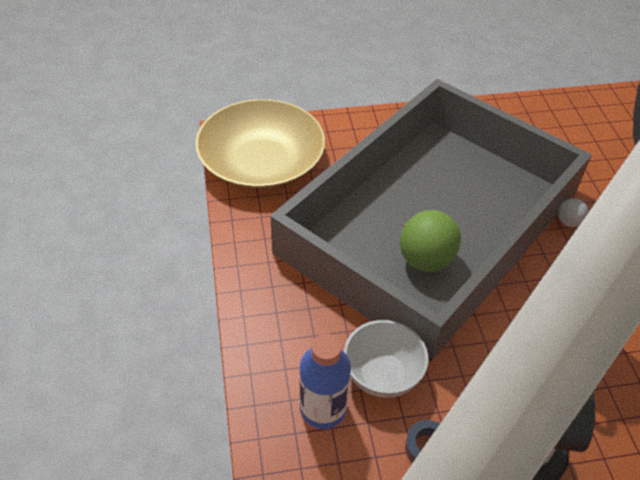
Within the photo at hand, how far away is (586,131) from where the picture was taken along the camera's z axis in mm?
1160

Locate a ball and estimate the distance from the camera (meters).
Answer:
[572,212], 0.997 meters

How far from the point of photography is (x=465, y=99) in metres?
1.089

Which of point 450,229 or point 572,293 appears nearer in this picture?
point 572,293

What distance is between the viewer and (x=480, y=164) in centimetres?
110.0

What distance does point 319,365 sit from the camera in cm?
74.0

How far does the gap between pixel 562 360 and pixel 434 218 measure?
554 millimetres

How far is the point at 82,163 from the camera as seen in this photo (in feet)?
7.092

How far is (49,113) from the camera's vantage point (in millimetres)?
2307

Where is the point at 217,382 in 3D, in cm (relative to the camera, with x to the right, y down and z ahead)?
(-23.9, 33.2, 169.3)

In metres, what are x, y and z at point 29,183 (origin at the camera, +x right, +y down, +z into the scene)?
(-0.841, -0.164, 2.103)

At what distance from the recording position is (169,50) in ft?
8.336

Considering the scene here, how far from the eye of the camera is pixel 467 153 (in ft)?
3.659

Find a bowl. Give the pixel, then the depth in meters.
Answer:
[386, 358], 0.873 meters

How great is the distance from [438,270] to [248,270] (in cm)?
24.9

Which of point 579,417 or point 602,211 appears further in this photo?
point 579,417

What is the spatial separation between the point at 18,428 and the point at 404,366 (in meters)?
1.102

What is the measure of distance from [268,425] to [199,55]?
1.942 meters

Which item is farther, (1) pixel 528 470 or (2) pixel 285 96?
(2) pixel 285 96
